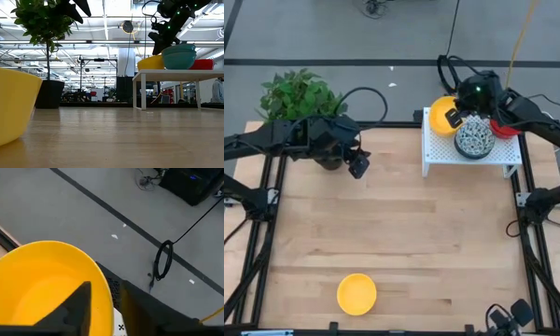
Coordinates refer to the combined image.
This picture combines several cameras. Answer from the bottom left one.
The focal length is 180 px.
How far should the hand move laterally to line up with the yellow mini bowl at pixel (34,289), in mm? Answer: 59mm to the left
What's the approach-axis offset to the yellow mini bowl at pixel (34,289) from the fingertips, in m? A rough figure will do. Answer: 0.05m
